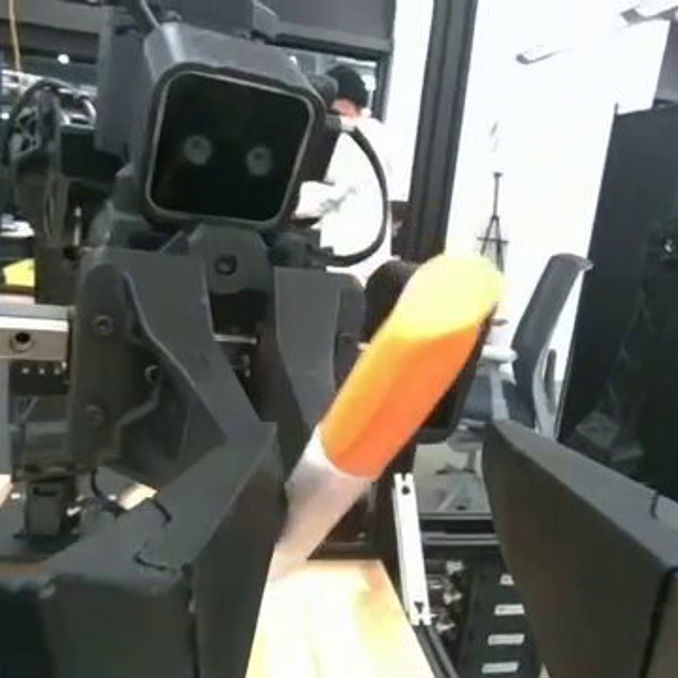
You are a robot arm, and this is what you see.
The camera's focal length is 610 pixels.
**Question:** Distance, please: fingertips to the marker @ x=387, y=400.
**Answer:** 1.7 centimeters

